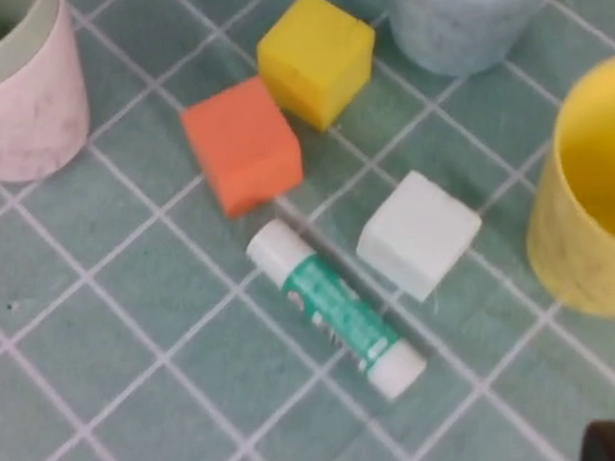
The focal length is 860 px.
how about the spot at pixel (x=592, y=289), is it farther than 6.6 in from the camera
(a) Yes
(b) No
(a)

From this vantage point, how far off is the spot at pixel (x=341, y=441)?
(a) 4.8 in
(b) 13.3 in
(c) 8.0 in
(b)

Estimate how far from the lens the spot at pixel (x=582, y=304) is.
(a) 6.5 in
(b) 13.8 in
(b)

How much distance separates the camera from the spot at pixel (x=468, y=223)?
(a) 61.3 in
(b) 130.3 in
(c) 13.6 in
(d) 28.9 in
(c)

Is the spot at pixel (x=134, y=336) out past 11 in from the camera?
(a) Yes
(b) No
(a)

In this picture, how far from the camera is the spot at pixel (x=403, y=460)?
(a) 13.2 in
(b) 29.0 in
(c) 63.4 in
(a)

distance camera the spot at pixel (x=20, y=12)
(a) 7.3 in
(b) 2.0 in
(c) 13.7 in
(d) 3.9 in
(c)

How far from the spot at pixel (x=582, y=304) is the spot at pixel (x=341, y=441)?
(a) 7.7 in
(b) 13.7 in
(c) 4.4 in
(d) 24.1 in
(c)

